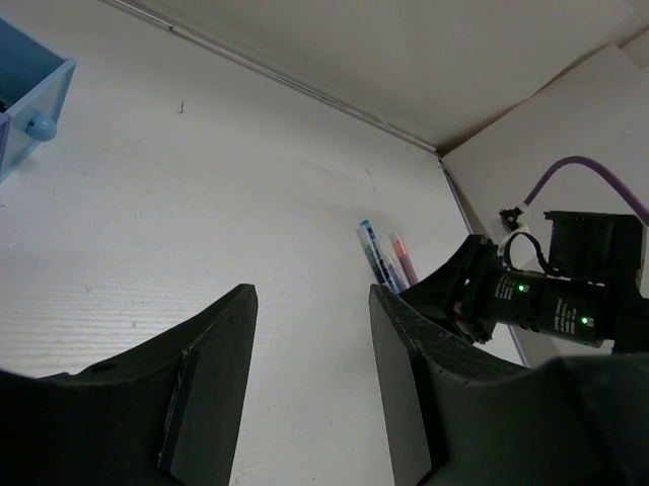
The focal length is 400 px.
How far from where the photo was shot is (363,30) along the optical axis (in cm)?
57.8

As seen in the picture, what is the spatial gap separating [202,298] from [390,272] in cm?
26.7

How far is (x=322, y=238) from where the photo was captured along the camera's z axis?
480 mm

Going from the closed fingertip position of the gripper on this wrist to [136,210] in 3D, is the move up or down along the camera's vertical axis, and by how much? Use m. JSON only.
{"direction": "up", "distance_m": 0.050}

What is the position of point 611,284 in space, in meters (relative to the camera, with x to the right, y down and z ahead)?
(0.234, 0.029, 0.323)

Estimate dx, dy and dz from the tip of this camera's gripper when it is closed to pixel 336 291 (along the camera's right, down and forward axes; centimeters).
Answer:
(1.6, 3.2, 30.4)

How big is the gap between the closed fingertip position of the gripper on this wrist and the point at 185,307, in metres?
0.21

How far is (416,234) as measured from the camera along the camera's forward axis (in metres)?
0.63

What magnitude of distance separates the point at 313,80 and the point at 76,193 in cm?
44.0

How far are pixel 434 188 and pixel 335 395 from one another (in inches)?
19.47

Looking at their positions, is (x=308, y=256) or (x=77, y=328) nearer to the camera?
(x=77, y=328)

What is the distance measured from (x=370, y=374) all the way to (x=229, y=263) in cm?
19.2

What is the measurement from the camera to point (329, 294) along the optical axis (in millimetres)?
443

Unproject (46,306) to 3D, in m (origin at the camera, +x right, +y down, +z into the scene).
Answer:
(-0.190, 0.039, 0.266)

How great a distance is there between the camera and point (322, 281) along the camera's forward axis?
44.6 centimetres

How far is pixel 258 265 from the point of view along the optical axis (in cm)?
39.8

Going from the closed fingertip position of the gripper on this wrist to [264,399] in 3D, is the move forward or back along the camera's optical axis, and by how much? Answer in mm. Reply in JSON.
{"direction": "forward", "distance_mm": 187}

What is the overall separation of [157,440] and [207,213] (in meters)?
0.34

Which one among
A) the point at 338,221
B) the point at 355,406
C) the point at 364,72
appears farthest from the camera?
the point at 364,72

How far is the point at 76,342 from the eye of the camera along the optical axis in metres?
0.27

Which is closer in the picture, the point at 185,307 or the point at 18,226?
the point at 18,226

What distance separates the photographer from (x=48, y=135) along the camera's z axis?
28.5 cm

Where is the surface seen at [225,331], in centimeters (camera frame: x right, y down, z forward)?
(-2.7, 2.2, 10.4)

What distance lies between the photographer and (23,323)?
9.97 inches

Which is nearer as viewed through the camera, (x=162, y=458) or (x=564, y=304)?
(x=162, y=458)

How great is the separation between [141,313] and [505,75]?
28.61 inches

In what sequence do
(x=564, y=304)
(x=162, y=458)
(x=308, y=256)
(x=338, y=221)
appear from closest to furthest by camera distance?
(x=162, y=458) → (x=564, y=304) → (x=308, y=256) → (x=338, y=221)
